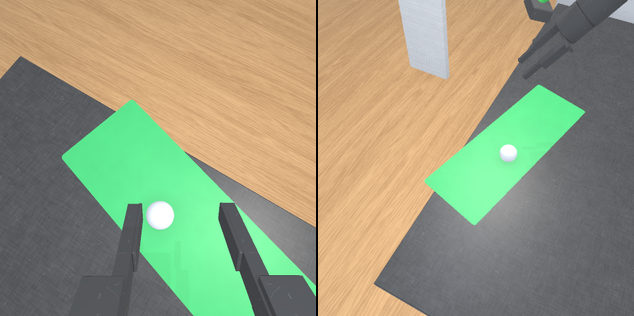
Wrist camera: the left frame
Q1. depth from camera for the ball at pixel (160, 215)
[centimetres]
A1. 43.1 centimetres

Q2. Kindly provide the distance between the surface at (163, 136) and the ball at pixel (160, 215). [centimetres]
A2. 19.0 centimetres

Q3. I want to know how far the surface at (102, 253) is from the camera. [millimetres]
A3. 468 millimetres

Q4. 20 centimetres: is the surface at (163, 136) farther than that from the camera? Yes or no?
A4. yes

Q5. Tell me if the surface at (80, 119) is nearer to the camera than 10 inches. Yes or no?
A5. no

